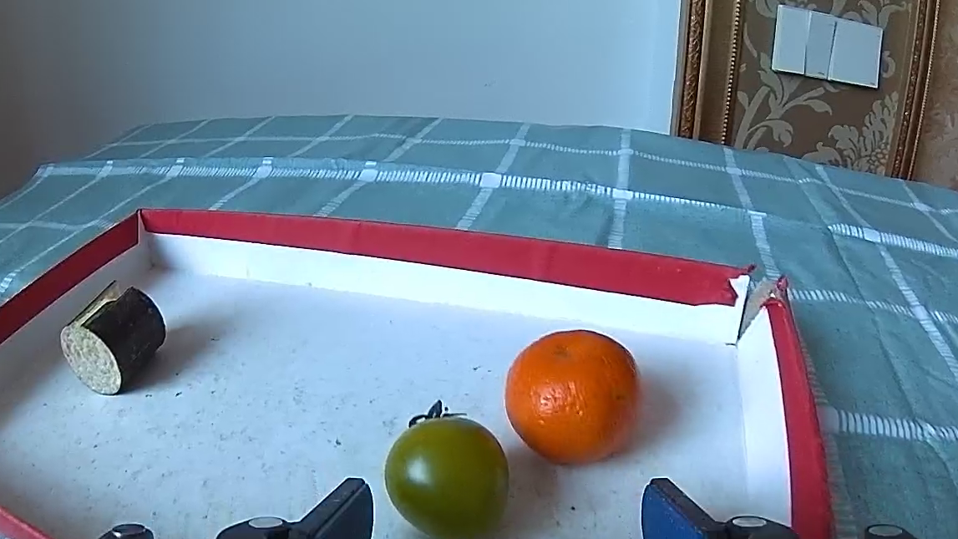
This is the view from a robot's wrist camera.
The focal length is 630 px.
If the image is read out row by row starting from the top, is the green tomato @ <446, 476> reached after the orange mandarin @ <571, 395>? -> yes
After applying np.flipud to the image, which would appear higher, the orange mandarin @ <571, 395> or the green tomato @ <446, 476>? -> the green tomato
